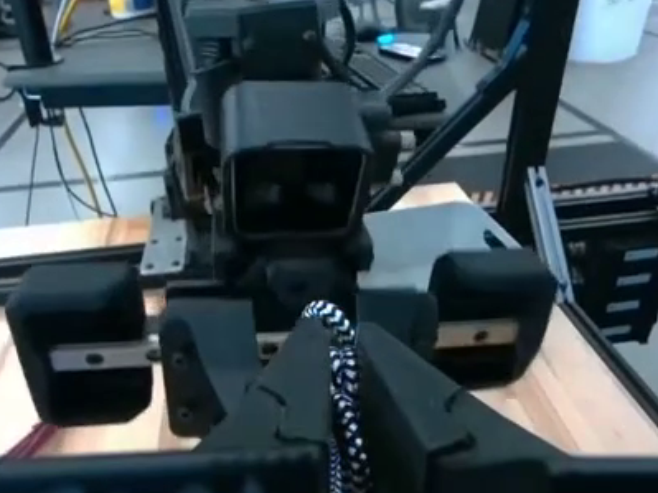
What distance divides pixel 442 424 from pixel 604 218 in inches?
28.04

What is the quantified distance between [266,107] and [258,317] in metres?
0.073

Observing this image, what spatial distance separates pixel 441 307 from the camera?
195 millimetres

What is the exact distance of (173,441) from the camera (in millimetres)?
433

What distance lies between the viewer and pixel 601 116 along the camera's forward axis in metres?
3.323

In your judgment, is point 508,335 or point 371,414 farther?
point 508,335

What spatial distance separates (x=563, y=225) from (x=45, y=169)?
285.3cm

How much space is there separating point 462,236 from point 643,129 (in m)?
3.097

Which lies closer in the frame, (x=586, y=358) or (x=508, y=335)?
(x=508, y=335)

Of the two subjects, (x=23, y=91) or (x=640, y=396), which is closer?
(x=640, y=396)

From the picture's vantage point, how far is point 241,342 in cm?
16.2

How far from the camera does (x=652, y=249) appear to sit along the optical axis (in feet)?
2.291

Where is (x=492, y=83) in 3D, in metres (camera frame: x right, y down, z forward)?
(0.168, -0.169, 0.563)

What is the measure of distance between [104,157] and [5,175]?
51.9cm

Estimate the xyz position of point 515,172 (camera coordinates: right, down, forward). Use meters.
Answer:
(0.209, -0.083, 0.614)

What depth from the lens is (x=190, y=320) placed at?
0.161 meters

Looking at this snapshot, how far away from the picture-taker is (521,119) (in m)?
0.585

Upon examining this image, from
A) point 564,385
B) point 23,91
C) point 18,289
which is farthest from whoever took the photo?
point 23,91

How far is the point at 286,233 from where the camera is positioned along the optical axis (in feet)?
0.617

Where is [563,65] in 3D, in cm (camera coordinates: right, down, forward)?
(23.9, -18.6, 56.1)

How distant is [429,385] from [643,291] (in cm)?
76.8

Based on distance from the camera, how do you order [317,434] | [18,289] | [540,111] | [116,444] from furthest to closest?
[540,111], [116,444], [18,289], [317,434]

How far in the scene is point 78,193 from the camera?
100.86 inches
